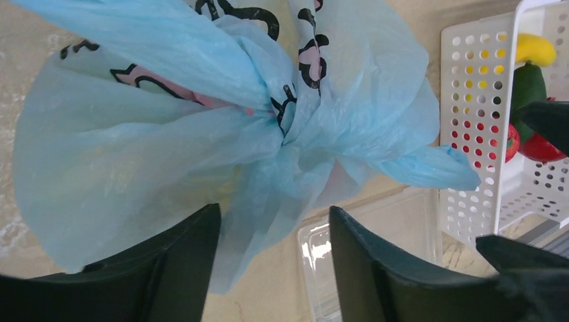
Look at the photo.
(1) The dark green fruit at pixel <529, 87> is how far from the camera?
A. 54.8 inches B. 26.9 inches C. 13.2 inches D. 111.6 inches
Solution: C
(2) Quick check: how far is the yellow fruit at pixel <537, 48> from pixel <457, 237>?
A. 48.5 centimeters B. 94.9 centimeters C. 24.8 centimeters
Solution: C
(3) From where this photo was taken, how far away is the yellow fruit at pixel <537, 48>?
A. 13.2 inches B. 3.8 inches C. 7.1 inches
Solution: A
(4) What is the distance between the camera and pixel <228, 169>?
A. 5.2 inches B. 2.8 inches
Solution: A
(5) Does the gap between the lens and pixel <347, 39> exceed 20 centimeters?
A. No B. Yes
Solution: A
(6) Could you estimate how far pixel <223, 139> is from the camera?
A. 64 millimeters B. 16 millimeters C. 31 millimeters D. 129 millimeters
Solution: D
